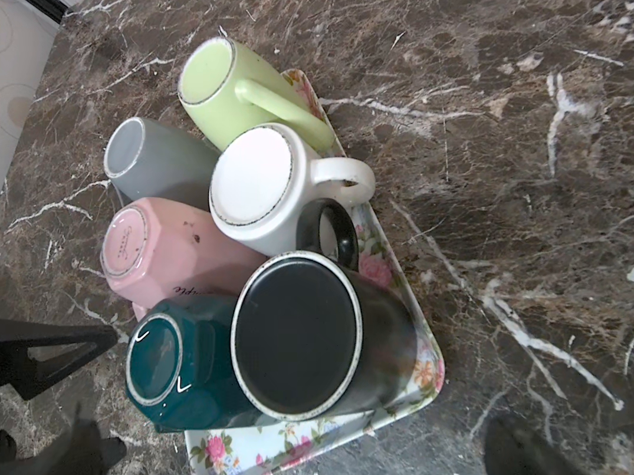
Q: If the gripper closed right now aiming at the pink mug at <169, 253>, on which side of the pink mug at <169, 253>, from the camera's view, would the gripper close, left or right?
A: right
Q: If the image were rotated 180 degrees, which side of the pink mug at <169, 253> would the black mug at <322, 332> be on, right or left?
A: left
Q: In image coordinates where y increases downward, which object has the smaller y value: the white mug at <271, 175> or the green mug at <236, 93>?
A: the green mug
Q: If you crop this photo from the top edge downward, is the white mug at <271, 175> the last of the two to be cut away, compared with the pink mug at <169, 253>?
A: no
